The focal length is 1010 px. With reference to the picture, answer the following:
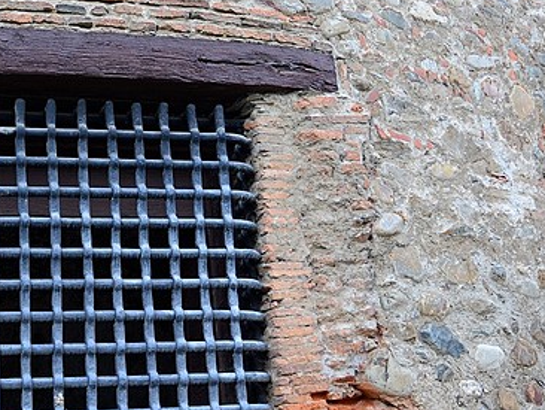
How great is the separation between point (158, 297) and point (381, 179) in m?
0.91

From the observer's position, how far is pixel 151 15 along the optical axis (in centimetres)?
349

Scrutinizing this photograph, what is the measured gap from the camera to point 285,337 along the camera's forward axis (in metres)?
3.39

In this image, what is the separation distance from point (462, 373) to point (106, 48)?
168 centimetres

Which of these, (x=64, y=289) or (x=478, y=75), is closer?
(x=64, y=289)

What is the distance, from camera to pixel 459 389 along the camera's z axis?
362 cm

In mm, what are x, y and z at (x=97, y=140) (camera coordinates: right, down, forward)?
(-609, -223, 3474)

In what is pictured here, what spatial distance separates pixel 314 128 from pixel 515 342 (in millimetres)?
1084

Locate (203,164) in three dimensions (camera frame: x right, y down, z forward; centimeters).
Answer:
(-24, -14, 347)

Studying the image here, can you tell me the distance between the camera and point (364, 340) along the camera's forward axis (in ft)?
11.4

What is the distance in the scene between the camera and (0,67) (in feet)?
10.5

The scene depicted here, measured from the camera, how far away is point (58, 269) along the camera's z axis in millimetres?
3174

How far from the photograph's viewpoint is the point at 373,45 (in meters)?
3.88

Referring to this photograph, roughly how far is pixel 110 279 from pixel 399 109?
1.32 metres

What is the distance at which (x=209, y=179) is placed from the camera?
11.7 feet

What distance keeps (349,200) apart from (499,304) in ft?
2.38

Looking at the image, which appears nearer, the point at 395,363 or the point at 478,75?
the point at 395,363

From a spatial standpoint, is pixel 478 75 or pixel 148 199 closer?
pixel 148 199

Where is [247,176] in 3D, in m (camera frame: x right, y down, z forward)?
(-0.09, -0.10, 3.58)

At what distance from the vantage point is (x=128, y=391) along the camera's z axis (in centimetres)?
335

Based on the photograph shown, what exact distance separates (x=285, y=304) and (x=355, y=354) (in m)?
0.29
